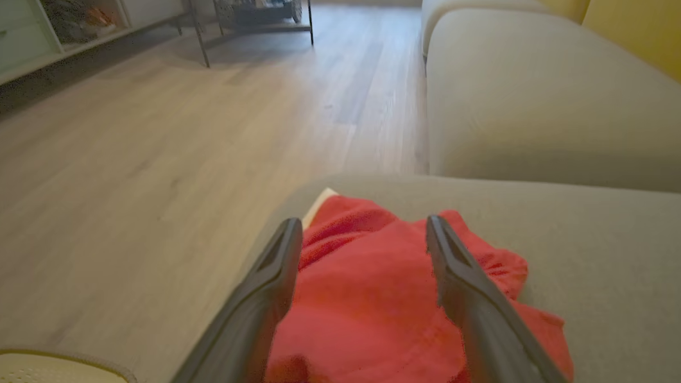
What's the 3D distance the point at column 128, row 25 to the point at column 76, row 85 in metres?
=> 0.49
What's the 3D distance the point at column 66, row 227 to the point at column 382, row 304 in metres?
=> 1.07
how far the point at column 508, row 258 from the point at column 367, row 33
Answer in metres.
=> 2.45
